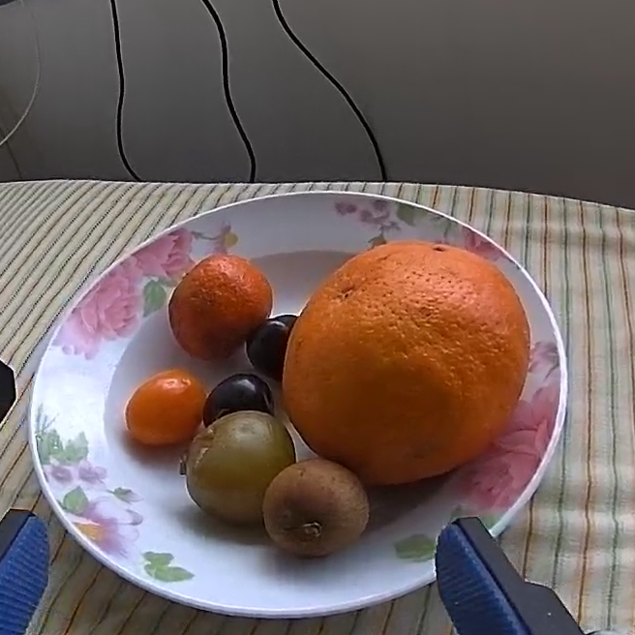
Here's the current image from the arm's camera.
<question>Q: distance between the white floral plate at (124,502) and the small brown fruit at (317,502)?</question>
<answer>6.3 cm</answer>
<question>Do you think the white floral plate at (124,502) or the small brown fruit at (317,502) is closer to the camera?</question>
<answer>the small brown fruit</answer>
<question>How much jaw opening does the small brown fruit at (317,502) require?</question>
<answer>2.6 cm</answer>
